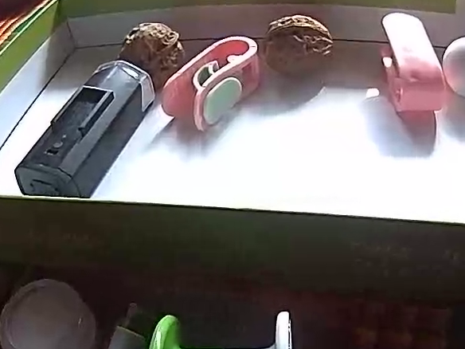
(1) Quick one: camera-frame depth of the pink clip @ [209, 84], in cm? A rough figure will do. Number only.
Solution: 18
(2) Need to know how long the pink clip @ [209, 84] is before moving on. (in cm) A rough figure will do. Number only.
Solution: 5
